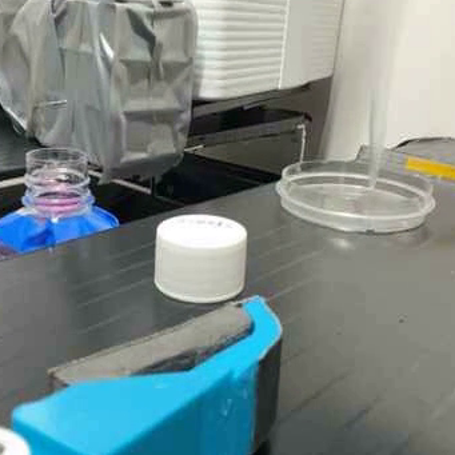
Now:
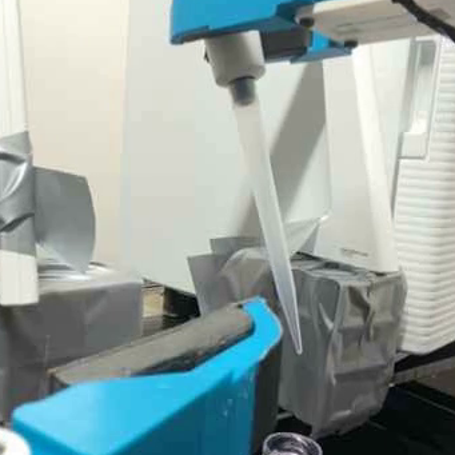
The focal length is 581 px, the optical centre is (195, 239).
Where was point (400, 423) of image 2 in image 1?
hidden
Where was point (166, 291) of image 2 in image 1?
out of view
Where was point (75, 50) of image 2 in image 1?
out of view
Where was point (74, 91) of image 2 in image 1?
out of view
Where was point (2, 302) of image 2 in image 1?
out of view
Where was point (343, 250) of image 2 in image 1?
out of view
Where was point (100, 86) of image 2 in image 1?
out of view
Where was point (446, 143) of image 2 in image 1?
out of view
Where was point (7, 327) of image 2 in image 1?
out of view
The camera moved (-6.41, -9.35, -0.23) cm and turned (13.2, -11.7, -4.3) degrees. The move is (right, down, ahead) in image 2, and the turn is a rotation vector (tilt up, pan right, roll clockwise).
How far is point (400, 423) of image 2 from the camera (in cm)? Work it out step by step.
Same point in image 1: hidden, so can't triangulate
Estimated depth ≈ 75.2 cm
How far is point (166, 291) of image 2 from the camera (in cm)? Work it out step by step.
Same point in image 1: out of view, so can't triangulate
Estimated depth ≈ 71.2 cm
